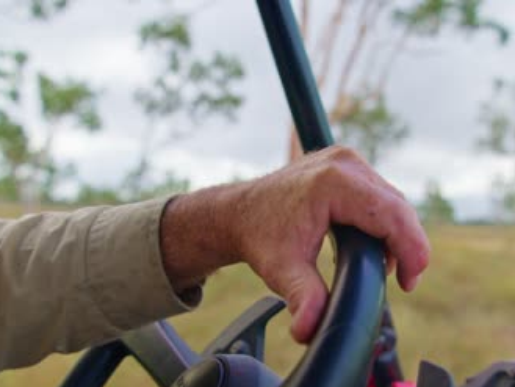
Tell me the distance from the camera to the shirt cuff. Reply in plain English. Measured from the camera, the shirt cuff is 84.1 cm away.
